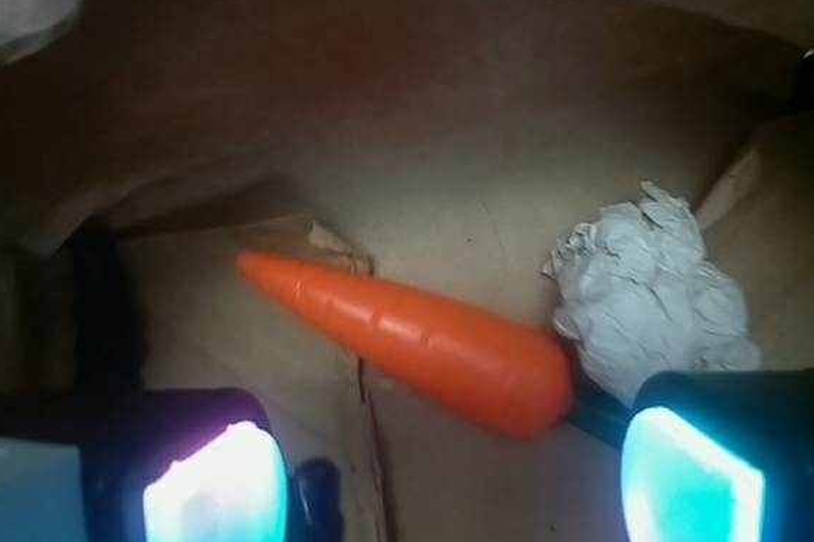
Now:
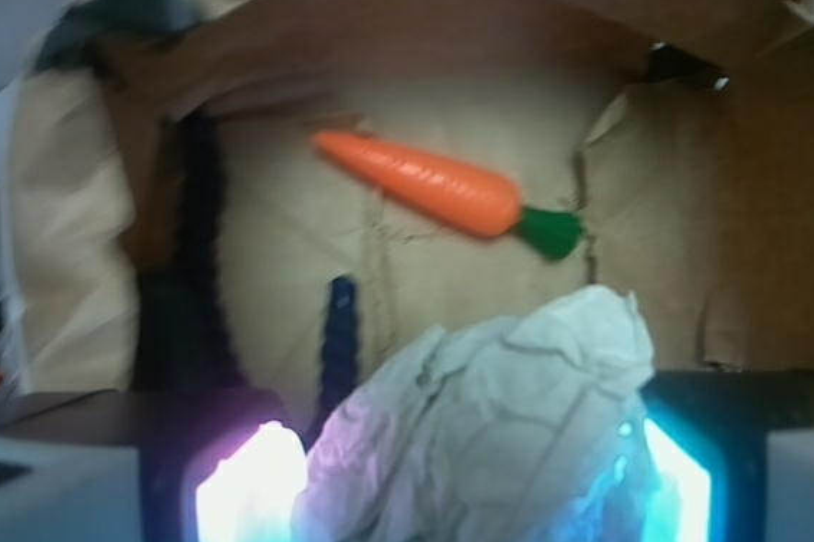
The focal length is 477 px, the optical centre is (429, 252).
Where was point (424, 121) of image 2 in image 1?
[424, 209]
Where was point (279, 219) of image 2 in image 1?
[216, 375]
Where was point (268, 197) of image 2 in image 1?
[199, 343]
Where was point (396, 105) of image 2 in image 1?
[378, 188]
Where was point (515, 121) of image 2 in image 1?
[570, 196]
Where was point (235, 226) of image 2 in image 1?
[156, 388]
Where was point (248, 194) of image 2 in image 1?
[171, 340]
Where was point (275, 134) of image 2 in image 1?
[205, 248]
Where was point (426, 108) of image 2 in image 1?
[425, 188]
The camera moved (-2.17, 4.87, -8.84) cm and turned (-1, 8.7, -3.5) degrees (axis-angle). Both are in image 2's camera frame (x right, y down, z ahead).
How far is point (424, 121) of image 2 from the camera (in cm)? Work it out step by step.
Match in image 1: (424, 209)
Lens distortion: small
With the camera's turn undone = (424, 209) rotated by (1, -8.7, 3.5) degrees = (354, 198)
Disparity in y = 198 − 121 = 77 px
Pixels from centre = 198 − 252 = -54 px
Depth = (focal length × move down − pixels from centre × move ahead) / disparity = (477 × 4.87 − (-54) × (-8.84)) / 77 = (2322.99 − 477.36) / 77 = 1845.63 / 77 = 24.0 cm
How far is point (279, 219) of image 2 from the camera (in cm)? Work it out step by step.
Match in image 1: (216, 375)
Lens distortion: small
With the camera's turn undone = (216, 375) rotated by (1, -8.7, 3.5) degrees = (115, 360)
Disparity in x = 115 − 279 = -164 px
Pixels from centre = 115 − 429 = -314 px
Depth = (focal length × move right − pixels from centre × move ahead) / disparity = (477 × (-2.17) − (-314) × (-8.84)) / (-164) = (-1035.09 − 2775.76) / (-164) = -3810.85 / (-164) = 23.2 cm
